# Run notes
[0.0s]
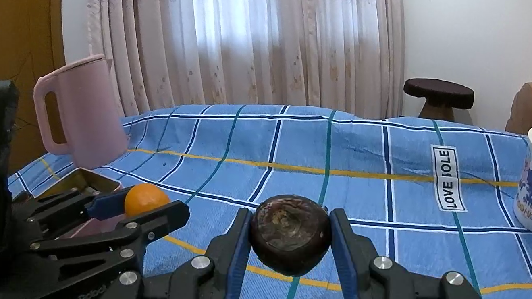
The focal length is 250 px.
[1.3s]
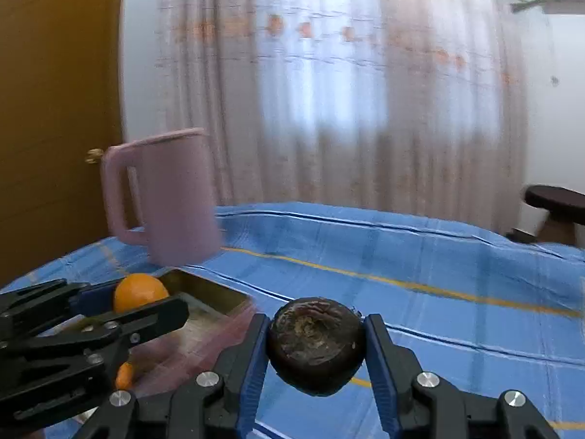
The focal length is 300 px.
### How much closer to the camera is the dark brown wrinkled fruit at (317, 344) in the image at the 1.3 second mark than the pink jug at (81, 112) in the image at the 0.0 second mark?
23.5 centimeters.

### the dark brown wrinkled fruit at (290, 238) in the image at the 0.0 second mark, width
3.7 centimeters.

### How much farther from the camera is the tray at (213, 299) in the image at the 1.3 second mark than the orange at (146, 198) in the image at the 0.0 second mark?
16.8 centimeters.

